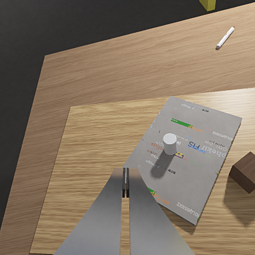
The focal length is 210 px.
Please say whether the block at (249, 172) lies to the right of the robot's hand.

Yes.

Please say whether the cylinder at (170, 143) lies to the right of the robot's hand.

Yes.

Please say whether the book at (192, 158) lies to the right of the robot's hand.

Yes.

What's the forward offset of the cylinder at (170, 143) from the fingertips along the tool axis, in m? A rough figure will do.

Around 0.20 meters forward.

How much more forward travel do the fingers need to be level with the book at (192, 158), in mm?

Close to 214 millimeters.

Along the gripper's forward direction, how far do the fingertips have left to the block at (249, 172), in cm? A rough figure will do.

Close to 15 centimeters.

